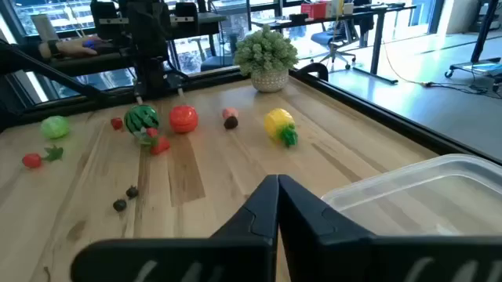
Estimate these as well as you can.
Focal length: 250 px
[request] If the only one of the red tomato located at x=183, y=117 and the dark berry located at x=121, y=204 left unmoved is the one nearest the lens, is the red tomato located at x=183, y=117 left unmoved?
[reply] no
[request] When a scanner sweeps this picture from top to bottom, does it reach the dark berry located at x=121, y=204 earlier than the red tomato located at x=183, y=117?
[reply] no
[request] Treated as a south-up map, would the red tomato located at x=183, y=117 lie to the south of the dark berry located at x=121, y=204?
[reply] yes
